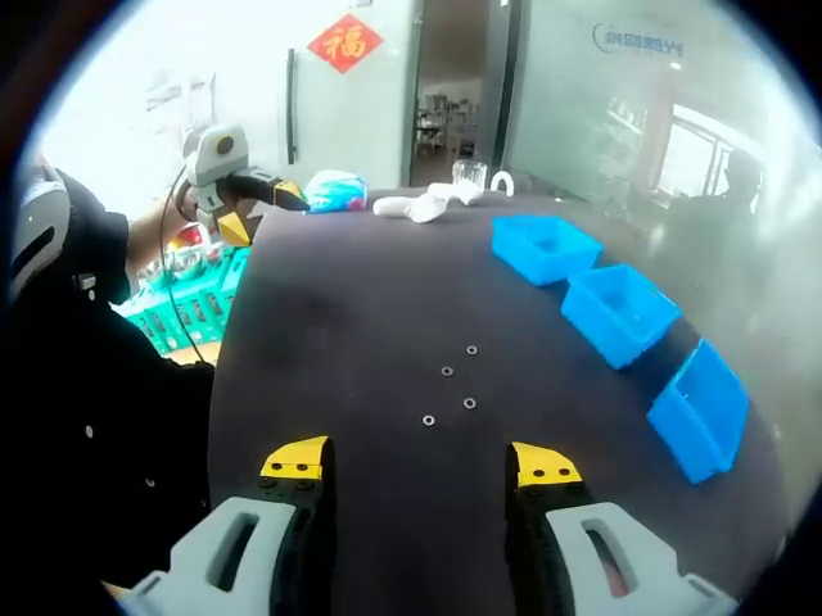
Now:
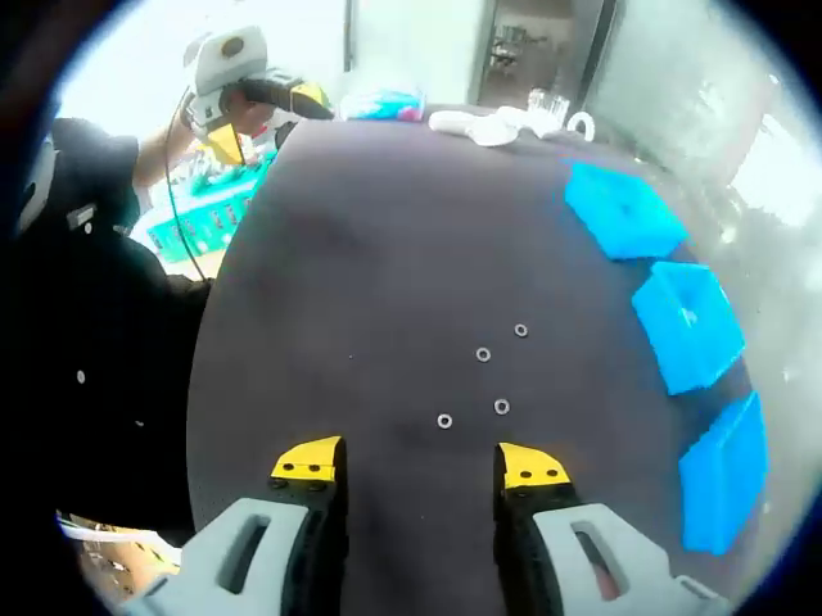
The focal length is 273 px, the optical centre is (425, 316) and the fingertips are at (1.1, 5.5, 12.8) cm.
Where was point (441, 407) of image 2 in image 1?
[422, 411]
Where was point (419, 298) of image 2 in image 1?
[390, 340]
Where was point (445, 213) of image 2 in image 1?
[398, 279]
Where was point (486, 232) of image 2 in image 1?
[432, 288]
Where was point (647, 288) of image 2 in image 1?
[570, 297]
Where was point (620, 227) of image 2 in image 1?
[539, 260]
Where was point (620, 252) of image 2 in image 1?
[544, 278]
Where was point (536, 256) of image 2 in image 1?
[475, 297]
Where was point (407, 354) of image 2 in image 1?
[388, 379]
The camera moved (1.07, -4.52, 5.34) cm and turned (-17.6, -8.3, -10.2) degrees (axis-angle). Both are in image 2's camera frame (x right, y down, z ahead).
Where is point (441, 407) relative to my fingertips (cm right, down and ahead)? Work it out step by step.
In image 1: (422, 411)
Lens distortion: small
With the camera's turn undone = (422, 411) rotated by (17.6, 8.3, 10.2) degrees = (452, 326)
Disparity in y = 326 - 407 = -81 px
Pixels from centre = 326 - 316 = 10 px
Depth = (focal length * move down - pixels from centre * move ahead) / disparity = (273 * (-4.52) - 10 * 5.34) / (-81) = (-1233.96 - 53.4) / (-81) = -1287.36 / (-81) = 15.9 cm
Right of the camera: about 1.0 cm
Down from the camera: about 5.5 cm
Offset = (right, down, depth) - fingertips = (1.0, 5.5, 15.9) - (1.1, 5.5, 12.8) = (-0.1, 0.0, 3.1) cm
Between the fingers? no
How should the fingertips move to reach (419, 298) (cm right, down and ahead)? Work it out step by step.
In image 1: (390, 340)
Lens distortion: small
With the camera's turn undone = (390, 340) rotated by (17.6, 8.3, 10.2) degrees = (433, 252)
Disparity in y = 252 - 298 = -46 px
Pixels from centre = 252 - 316 = -64 px
Depth = (focal length * move down - pixels from centre * move ahead) / disparity = (273 * (-4.52) - (-64) * 5.34) / (-46) = (-1233.96 - (-341.76)) / (-46) = -892.2 / (-46) = 19.4 cm
Right of the camera = (x - centre x) * depth / focal length = (419 - 425) * 19.4 / 273 = -0.4 cm
Down from the camera = (y - centre y) * depth / focal length = (298 - 316) * 19.4 / 273 = -1.3 cm
Offset = (right, down, depth) - fingertips = (-0.4, -1.3, 19.4) - (1.1, 5.5, 12.8) = (-1.5, -6.8, 6.6) cm
Between the fingers? no
